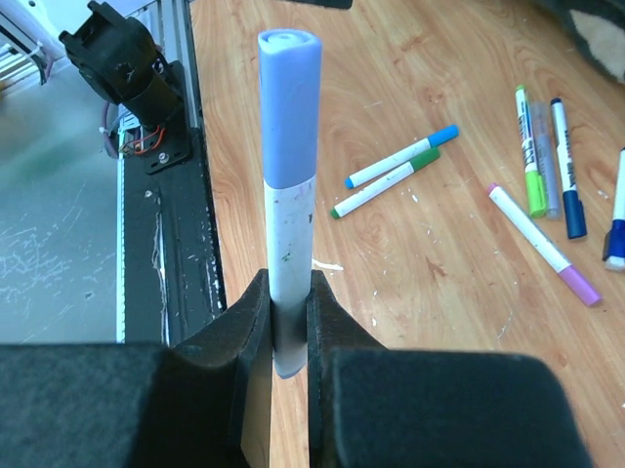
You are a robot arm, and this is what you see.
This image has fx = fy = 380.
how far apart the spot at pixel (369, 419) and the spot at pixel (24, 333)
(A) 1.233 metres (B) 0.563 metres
(B)
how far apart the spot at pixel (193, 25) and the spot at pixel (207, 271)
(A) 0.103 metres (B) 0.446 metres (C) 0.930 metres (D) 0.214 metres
(B)
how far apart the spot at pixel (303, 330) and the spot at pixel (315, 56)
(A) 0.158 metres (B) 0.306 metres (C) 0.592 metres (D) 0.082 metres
(D)
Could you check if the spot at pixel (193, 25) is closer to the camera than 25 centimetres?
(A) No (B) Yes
(A)
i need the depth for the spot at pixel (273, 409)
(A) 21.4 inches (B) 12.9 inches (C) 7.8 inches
(B)
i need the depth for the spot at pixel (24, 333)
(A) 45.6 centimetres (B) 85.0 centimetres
(A)
